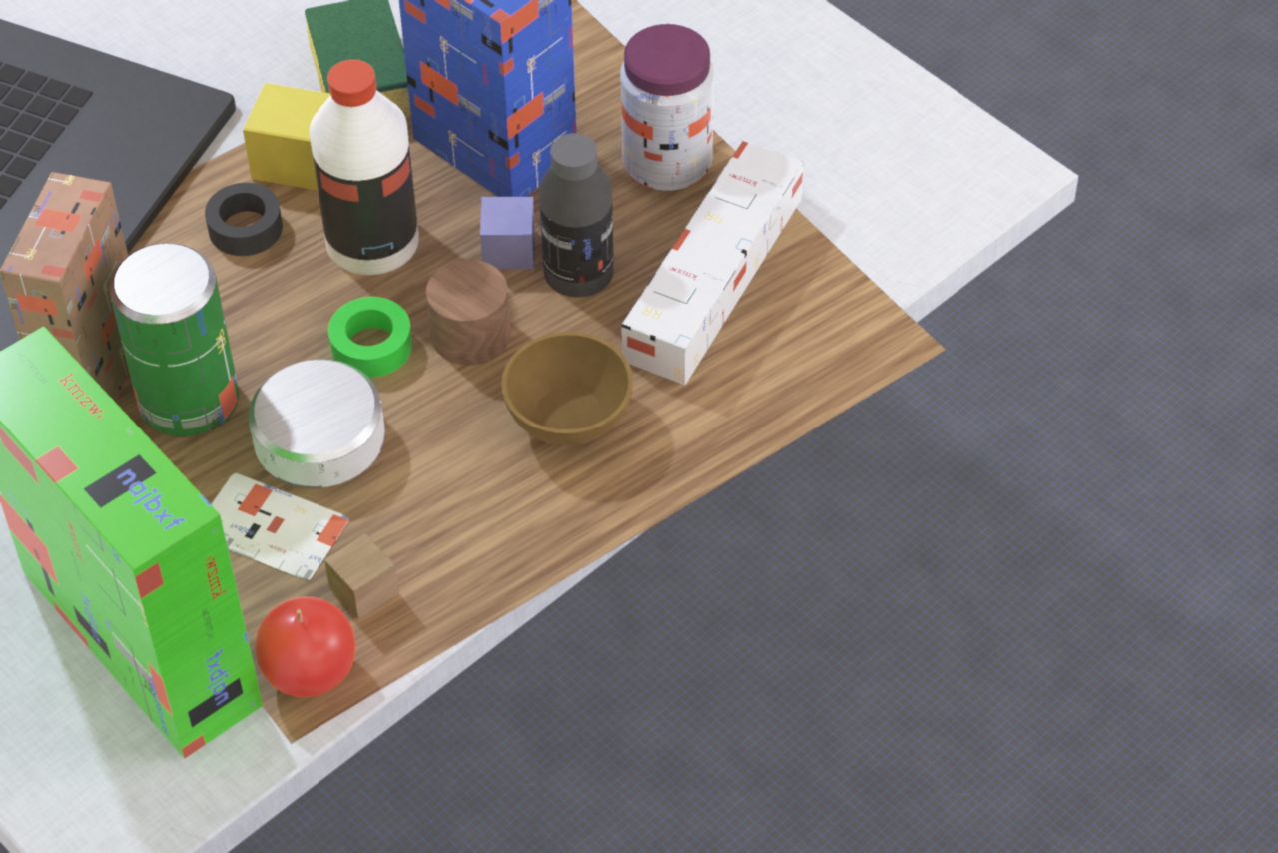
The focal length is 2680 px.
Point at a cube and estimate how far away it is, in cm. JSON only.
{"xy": [507, 232], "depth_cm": 180.5}
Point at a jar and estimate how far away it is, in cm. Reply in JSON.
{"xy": [667, 107], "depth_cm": 180.3}
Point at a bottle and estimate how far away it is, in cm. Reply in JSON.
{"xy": [576, 219], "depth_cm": 175.4}
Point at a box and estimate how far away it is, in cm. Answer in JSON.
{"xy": [122, 546], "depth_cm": 144.9}
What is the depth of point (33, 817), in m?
1.571
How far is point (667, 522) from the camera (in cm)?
261.2
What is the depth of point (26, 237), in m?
1.652
